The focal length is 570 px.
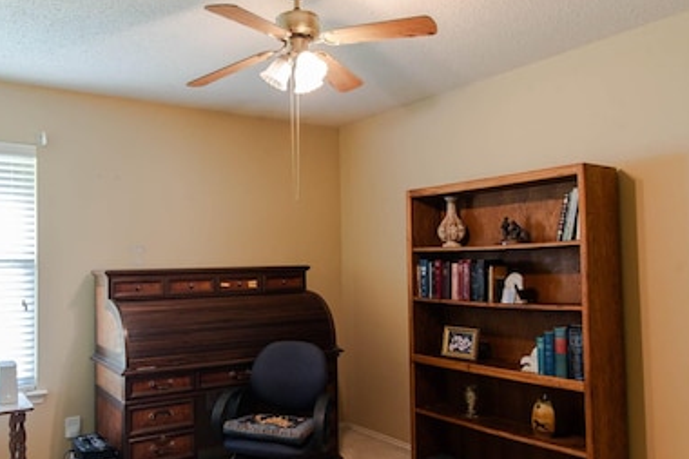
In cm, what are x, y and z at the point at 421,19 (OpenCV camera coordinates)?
(26, -73, 209)

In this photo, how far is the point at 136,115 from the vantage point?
3.80 m

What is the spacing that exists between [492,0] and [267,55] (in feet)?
3.40

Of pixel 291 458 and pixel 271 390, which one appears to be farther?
pixel 271 390

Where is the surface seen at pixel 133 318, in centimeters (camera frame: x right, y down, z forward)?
(-119, 50, 306)

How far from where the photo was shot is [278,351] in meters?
3.39

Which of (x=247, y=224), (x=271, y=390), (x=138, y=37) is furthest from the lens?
(x=247, y=224)

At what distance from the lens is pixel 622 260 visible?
3.16 meters

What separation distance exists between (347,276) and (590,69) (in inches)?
91.0

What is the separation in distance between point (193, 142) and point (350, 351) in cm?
209

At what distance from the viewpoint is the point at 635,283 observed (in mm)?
3109

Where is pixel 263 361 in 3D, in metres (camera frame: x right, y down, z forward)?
(-0.49, 0.80, 3.36)

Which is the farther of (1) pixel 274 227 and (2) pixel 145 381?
(1) pixel 274 227

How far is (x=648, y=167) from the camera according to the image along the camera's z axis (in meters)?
3.09

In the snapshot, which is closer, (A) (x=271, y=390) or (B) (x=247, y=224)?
(A) (x=271, y=390)

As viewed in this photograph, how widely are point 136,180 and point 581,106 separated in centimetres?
274

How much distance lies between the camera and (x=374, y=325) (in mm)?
4493

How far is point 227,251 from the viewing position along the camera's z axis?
4177 millimetres

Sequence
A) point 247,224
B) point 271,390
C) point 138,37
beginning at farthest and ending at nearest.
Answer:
1. point 247,224
2. point 271,390
3. point 138,37

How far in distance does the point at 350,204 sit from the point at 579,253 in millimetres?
1964

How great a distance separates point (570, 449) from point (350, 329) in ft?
6.77

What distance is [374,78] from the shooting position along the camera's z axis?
11.9ft

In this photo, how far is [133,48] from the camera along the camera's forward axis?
2.89 m
